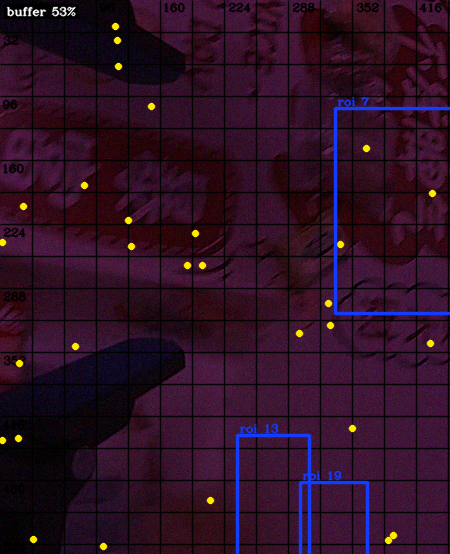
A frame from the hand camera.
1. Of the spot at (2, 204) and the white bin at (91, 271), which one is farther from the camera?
The spot at (2, 204).
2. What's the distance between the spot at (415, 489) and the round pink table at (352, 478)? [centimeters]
Around 9.1 cm.
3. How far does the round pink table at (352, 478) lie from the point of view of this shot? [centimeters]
Around 40.1 cm.
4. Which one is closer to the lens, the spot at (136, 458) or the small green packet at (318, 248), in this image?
The spot at (136, 458).
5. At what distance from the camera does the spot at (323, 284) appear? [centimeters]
Around 39.9 cm.
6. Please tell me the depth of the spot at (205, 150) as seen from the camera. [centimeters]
Around 36.2 cm.
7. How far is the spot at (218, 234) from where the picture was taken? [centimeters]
Around 36.4 cm.
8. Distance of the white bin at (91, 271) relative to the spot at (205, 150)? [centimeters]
Around 15.8 cm.
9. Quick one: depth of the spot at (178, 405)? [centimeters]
Around 34.2 cm.
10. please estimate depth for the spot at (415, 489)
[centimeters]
Around 43.0 cm.
